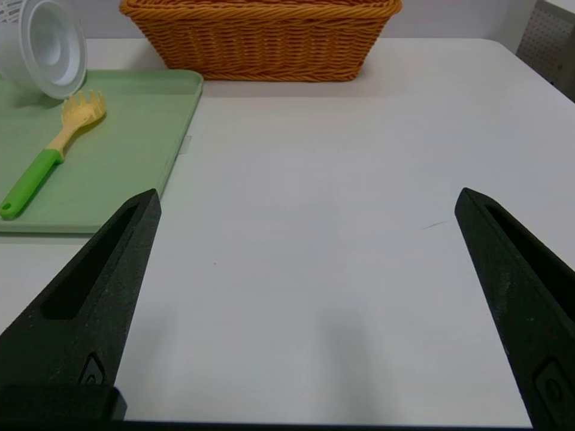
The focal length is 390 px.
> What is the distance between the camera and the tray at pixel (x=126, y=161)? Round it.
33 cm
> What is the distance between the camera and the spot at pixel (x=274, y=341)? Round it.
21 cm
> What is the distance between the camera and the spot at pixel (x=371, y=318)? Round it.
22 cm
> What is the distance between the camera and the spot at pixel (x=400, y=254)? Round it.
25 cm
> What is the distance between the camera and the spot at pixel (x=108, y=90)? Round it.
43 cm
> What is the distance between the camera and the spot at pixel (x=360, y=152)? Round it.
34 cm
